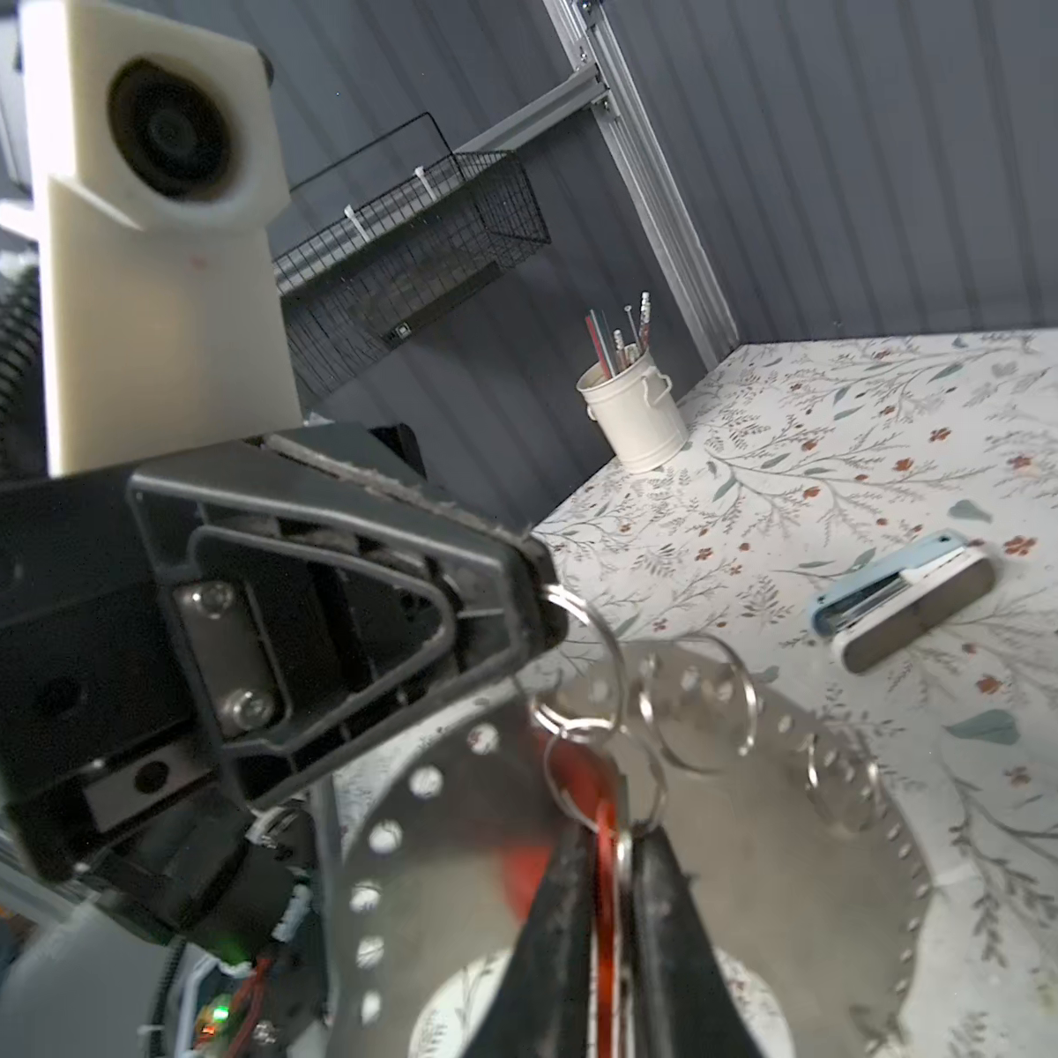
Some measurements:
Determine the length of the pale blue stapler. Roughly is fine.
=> around 10 centimetres
